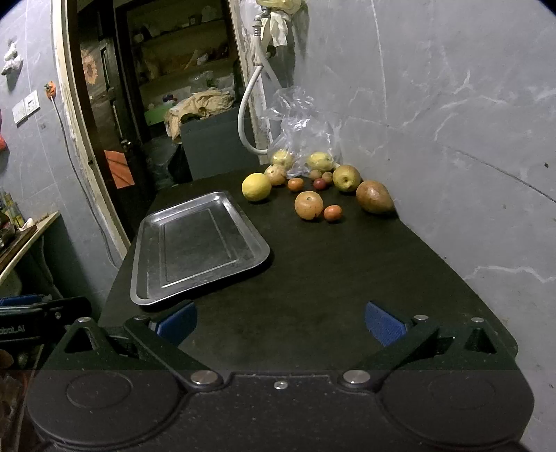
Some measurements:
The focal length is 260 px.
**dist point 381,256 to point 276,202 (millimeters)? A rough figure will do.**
243

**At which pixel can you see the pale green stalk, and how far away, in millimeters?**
not in the image

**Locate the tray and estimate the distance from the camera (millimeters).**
145,284, 340 millimeters

